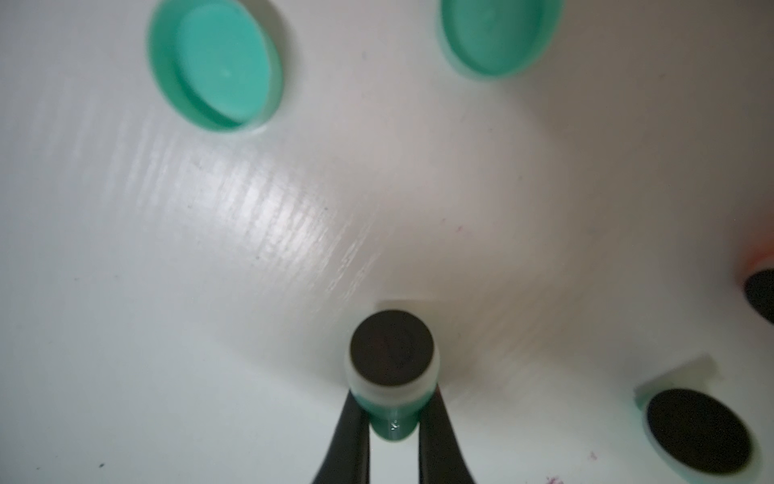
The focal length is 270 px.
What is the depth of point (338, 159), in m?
0.071
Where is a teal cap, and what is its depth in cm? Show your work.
Pixel: (213, 57)
Edge pixels: (150, 65), (280, 65)
Apparent span = 280 - 150 = 130 px
Actual span ~ 2.8 cm
Distance = focal length * actual span / apparent span = 270 * 2.8 / 130 = 5.8 cm
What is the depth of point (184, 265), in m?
0.079
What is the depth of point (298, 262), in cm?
8.0
